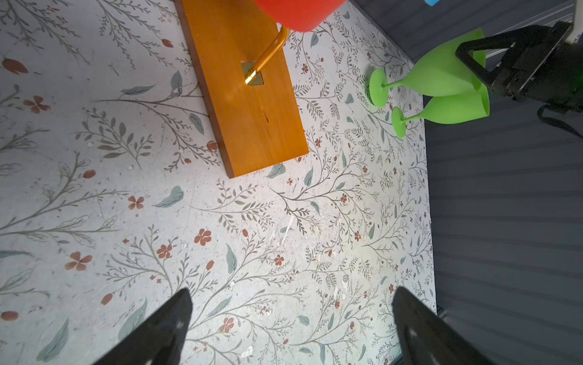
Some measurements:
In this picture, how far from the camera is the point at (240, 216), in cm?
The depth is 24.4 centimetres.
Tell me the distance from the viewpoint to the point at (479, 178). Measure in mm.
That's 588 millimetres.
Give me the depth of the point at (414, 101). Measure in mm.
Estimated at 602 millimetres.
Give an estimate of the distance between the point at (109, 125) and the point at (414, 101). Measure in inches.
Approximately 27.4 inches.
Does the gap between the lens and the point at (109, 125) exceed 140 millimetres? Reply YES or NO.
YES.
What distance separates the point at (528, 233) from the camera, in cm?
The camera is 51.0 centimetres from the point at (528, 233).
